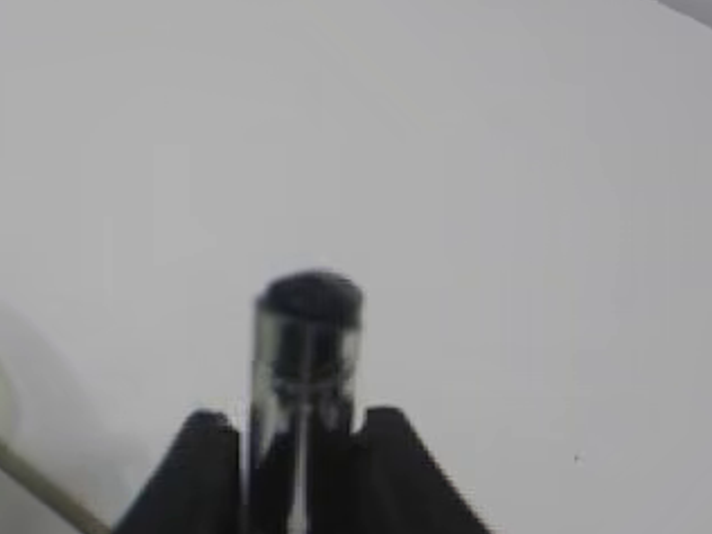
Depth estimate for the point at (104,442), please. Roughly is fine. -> The depth is 0.37m.
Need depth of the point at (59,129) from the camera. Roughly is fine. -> Estimated at 0.49m.
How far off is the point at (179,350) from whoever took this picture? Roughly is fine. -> Approximately 0.41m.
